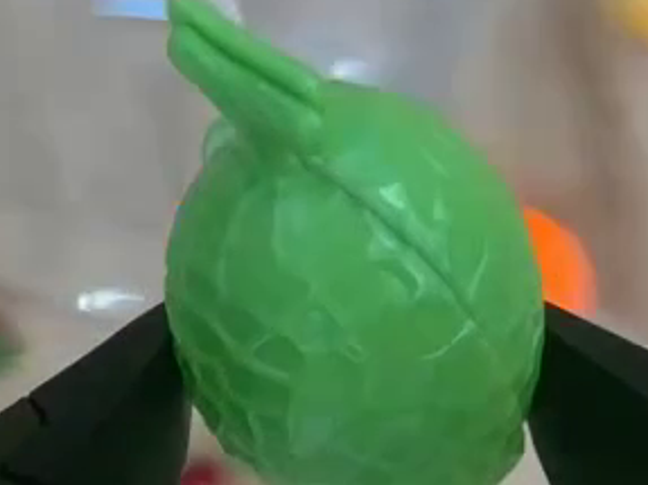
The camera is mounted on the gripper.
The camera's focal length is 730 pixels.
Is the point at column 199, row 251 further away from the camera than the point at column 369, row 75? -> No.
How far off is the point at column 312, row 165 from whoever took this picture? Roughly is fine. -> Roughly 76 mm.
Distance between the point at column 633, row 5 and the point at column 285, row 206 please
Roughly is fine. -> Roughly 211 mm.
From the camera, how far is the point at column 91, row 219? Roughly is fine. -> Roughly 320 mm.
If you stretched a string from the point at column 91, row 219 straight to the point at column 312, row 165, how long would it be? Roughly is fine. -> Roughly 265 mm.
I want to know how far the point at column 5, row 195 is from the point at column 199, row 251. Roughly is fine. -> Roughly 276 mm.
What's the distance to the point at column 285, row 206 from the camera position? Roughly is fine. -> Roughly 76 mm.
